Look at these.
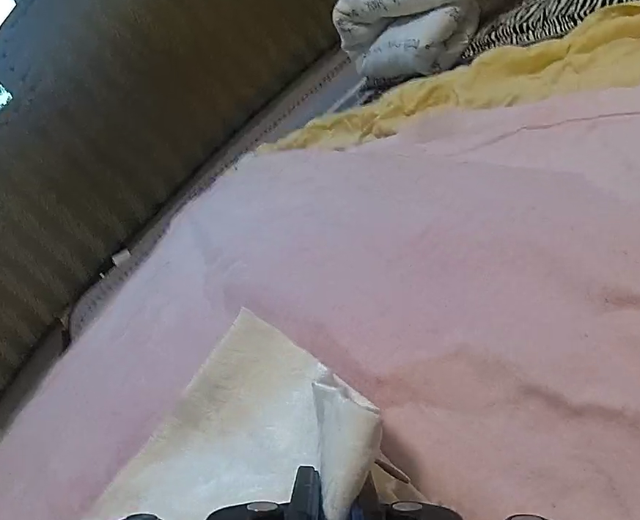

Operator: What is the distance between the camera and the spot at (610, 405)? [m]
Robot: 0.13 meters.
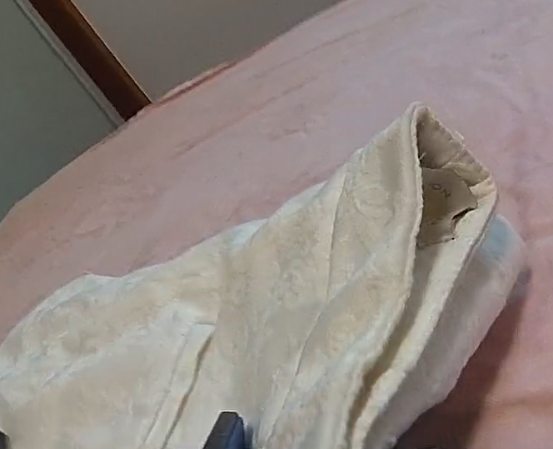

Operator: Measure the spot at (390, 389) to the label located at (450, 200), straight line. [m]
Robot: 0.05 meters.
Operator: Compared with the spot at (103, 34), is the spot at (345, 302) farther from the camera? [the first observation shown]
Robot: No.
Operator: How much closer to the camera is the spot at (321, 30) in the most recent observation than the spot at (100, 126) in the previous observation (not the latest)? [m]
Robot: 0.79 meters.
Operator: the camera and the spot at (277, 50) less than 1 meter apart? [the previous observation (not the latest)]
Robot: No.
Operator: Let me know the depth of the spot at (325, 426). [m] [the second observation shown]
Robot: 0.11 meters.
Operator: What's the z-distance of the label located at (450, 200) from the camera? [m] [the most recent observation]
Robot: 0.15 meters.
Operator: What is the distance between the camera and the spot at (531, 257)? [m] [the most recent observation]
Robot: 0.18 meters.
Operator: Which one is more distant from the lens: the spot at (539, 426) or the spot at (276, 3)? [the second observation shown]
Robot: The spot at (276, 3).
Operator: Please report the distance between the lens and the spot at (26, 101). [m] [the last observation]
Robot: 1.50 meters.
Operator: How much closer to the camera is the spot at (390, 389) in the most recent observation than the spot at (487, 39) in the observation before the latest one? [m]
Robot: 0.48 meters.
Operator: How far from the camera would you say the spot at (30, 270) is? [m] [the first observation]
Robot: 1.35 meters.
